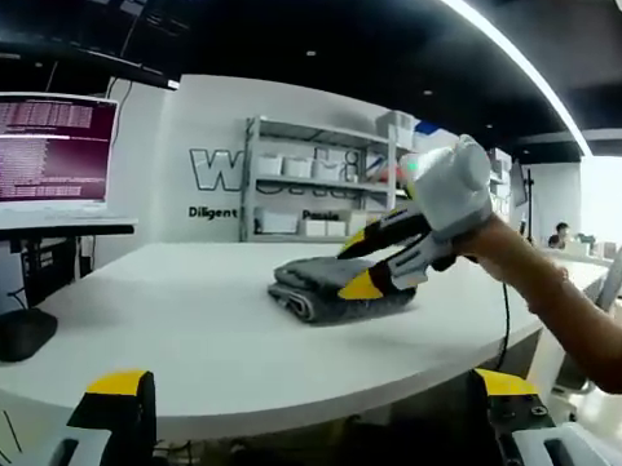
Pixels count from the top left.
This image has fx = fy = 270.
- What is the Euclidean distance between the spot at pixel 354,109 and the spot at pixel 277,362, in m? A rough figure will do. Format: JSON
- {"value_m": 3.77}
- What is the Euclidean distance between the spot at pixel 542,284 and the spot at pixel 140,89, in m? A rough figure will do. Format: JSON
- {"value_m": 3.26}
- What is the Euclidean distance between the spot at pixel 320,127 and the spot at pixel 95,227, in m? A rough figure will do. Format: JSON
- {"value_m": 2.66}
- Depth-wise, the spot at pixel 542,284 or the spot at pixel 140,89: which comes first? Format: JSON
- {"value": "spot at pixel 542,284"}
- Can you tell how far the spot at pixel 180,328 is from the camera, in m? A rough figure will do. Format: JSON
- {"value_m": 0.27}
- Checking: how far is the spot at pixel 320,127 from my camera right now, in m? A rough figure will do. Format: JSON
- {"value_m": 2.65}
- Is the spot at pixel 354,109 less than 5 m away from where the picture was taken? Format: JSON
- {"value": true}
